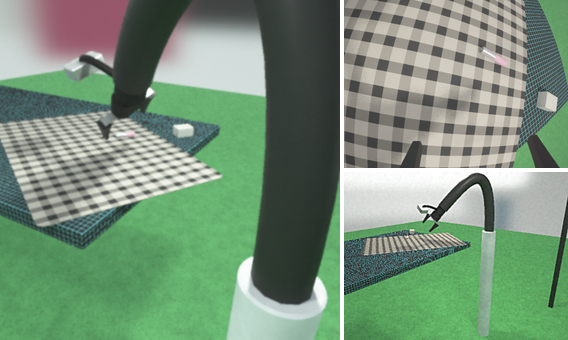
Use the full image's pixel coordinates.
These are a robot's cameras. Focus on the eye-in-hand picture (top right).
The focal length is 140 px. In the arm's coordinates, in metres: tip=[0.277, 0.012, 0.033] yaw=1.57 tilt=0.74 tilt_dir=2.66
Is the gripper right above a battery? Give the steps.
Battery: pixel (493, 56)
Spot straight below the gripper: (450, 127)
Gap right in the image ≈ 0.063 m
Gap up in the image ≈ 0.091 m
Image right, in the arm's axes = (cos(yaw), sin(yaw)) = (cos(1.57), sin(1.57)) = (0.001, 1.000)
Image up, in the arm's axes = (-sin(yaw), cos(yaw)) = (-1.000, 0.001)
Move = gap right × image right + gap up × image up = 0.063 × (0.001, 1.000) + 0.091 × (-1.000, 0.001) = (-0.091, 0.063) m
Target = tip + move = (0.277, 0.012) + (-0.091, 0.063) = (0.186, 0.075) m
Length of the move = √((-0.091)² + 0.063²) = 0.111 m
Lined up (within 0.02 m)? 0.111 ≥ 0.02, so no
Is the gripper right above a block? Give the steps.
Block: pixel (546, 101)
Spot straight below the gripper: (450, 127)
Gap right in the image ≈ 0.170 m
Gap up in the image ≈ 0.021 m
Image right, in the arm's axes = (cos(yaw), sin(yaw)) = (cos(1.57), sin(1.57)) = (0.001, 1.000)
Image up, in the arm's axes = (-sin(yaw), cos(yaw)) = (-1.000, 0.001)
Move = gap right × image right + gap up × image up = 0.170 × (0.001, 1.000) + 0.021 × (-1.000, 0.001) = (-0.021, 0.170) m
Target = tip + move = (0.277, 0.012) + (-0.021, 0.170) = (0.256, 0.182) m
Length of the move = √((-0.021)² + 0.170²) = 0.171 m
Lined up (within 0.02 m)? 0.171 ≥ 0.02, so no
